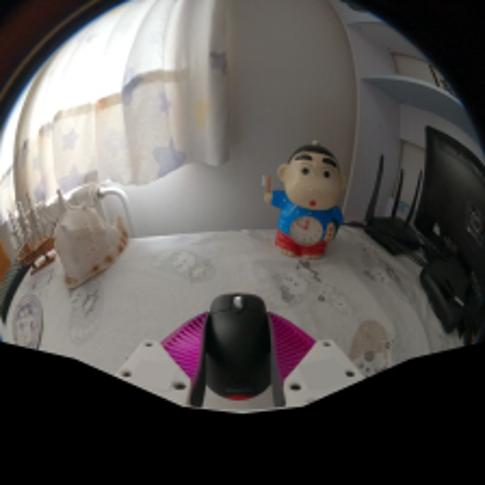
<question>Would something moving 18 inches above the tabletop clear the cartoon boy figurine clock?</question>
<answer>Yes.</answer>
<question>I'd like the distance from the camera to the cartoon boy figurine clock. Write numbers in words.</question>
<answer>Thirteen inches.</answer>
